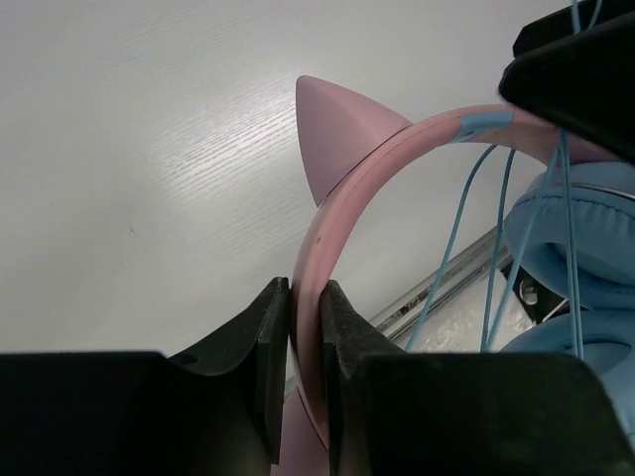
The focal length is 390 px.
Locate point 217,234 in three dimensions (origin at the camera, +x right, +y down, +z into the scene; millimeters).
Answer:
(-94, -8, 355)

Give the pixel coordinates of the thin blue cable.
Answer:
(448, 248)

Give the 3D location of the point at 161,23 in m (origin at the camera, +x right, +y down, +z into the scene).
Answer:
(-0.150, -0.208, 0.362)

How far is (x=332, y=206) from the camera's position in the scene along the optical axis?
0.131 m

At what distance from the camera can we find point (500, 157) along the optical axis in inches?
17.53

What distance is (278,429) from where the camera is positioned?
107mm

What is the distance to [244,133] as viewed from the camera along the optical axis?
1.220 feet

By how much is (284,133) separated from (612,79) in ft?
1.010

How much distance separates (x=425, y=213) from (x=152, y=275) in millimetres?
275

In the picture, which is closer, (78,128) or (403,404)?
(403,404)

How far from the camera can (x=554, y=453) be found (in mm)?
29

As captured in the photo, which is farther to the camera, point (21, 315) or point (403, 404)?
point (21, 315)

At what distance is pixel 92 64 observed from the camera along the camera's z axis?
1.124ft

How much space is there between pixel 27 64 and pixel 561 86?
1.319ft

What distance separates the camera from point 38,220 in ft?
1.044

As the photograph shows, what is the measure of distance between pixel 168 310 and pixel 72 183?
0.135 metres

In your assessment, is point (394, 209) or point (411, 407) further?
point (394, 209)

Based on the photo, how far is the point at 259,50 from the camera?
38.5 centimetres
